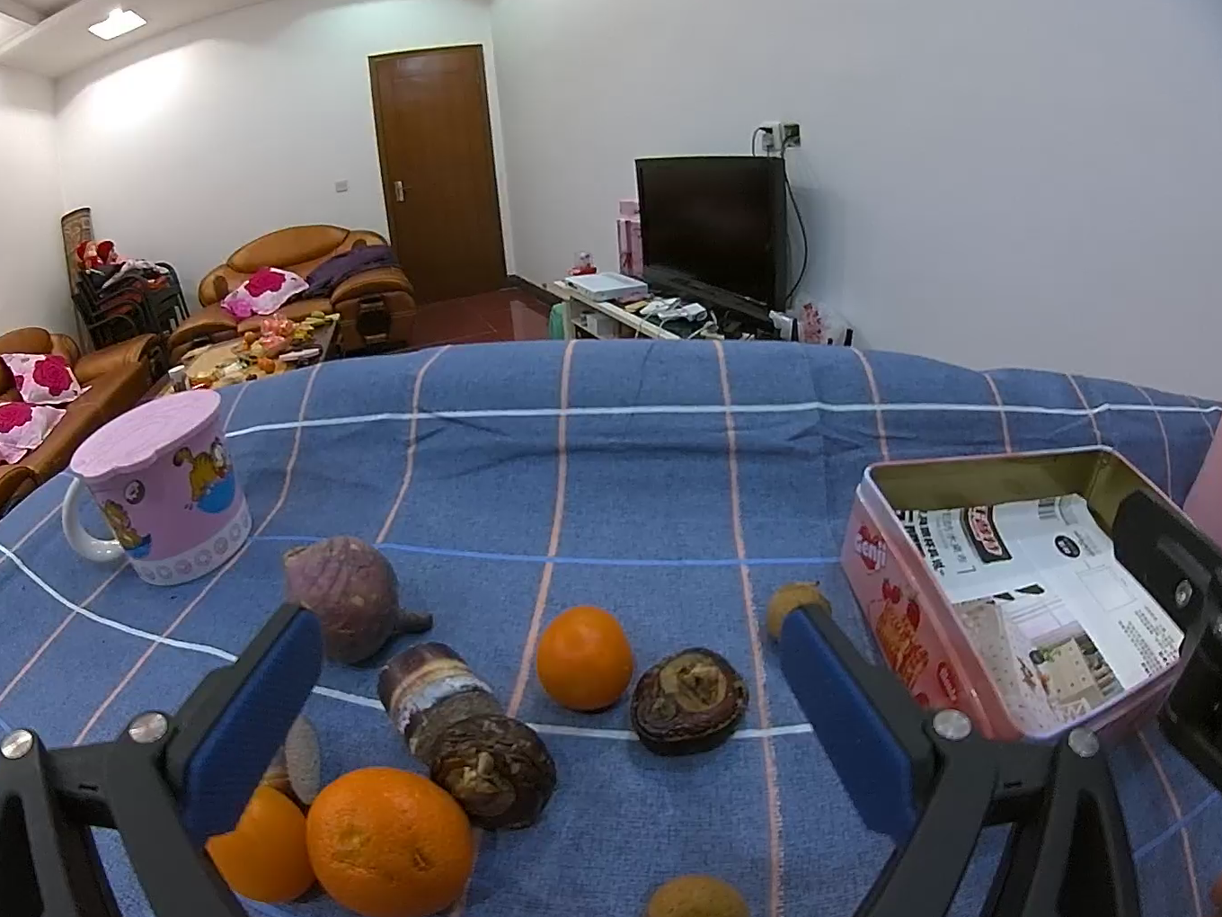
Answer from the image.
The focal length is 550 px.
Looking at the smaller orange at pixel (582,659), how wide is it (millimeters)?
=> 33 mm
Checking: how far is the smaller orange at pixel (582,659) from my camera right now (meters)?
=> 0.173 m
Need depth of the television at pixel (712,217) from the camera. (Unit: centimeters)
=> 158.4 cm
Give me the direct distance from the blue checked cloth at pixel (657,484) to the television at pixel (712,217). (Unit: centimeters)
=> 157.9 cm
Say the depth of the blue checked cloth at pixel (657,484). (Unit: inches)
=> 11.1 in
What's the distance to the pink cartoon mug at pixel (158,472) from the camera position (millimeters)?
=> 228 mm
